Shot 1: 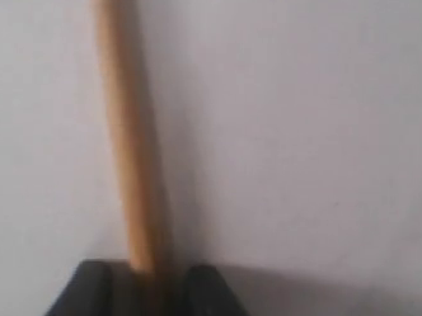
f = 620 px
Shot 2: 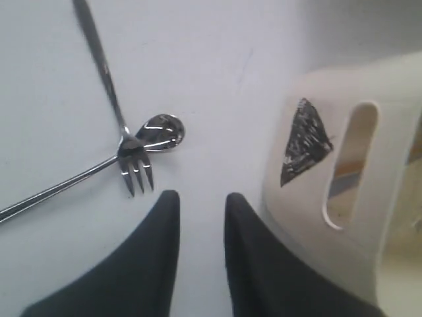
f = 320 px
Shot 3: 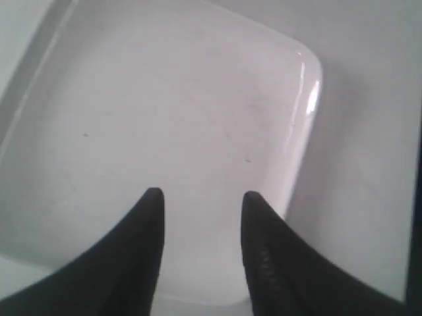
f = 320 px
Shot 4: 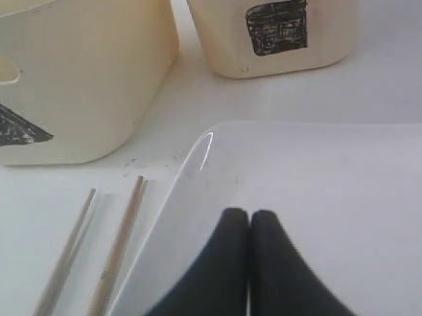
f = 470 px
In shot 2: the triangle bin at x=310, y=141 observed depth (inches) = 9.8
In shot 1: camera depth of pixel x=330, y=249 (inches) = 4.7
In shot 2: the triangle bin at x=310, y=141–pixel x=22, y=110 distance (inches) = 8.5
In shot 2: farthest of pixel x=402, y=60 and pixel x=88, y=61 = pixel x=88, y=61
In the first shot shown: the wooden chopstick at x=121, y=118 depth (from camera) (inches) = 4.3
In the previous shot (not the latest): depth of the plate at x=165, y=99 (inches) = 11.3
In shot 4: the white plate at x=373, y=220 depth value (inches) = 12.0
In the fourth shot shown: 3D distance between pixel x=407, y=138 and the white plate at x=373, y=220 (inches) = 3.2
